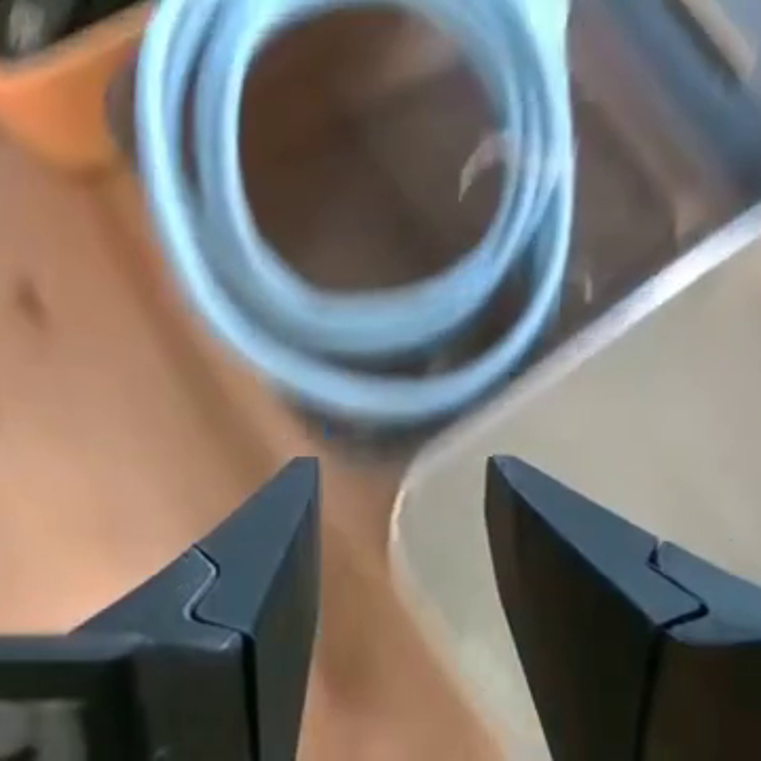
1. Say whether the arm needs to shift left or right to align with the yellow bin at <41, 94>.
left
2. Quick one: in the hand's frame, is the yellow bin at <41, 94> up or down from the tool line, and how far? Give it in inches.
2.5in up
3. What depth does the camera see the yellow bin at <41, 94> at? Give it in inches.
8.0in
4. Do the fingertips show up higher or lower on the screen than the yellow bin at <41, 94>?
lower
